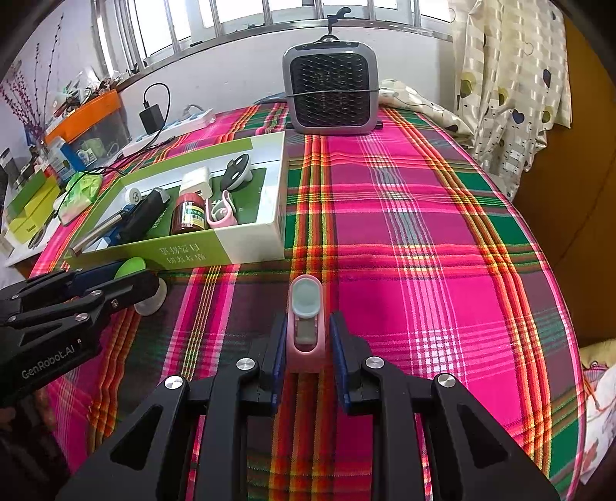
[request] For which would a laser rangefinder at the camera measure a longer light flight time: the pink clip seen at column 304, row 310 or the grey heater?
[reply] the grey heater
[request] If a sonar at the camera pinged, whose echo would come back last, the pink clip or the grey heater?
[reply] the grey heater
